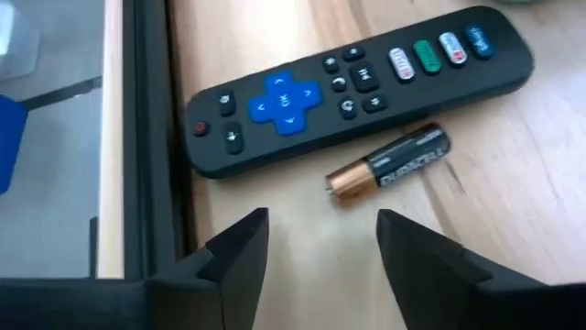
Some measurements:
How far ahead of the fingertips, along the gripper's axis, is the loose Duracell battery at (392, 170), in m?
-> 0.006 meters
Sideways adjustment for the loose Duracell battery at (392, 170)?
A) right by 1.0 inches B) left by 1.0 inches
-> A
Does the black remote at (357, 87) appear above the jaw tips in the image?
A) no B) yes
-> B
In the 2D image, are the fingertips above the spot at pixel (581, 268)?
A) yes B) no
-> A
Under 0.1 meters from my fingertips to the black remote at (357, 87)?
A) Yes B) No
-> A
